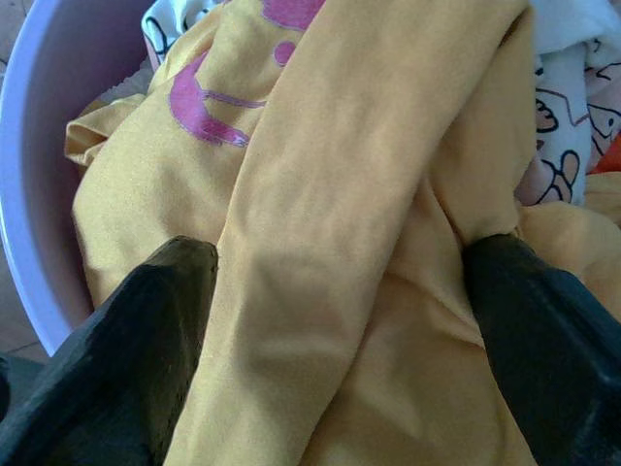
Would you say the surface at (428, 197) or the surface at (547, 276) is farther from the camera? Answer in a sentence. The surface at (428, 197) is farther.
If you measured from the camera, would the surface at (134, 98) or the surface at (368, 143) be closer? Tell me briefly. Closer: the surface at (368, 143)
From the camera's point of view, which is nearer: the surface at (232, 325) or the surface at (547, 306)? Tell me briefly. The surface at (547, 306), I think.
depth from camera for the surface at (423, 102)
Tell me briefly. Roughly 3.4 inches from the viewpoint.
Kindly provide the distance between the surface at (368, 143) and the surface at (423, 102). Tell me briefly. Looks like 0.6 inches.
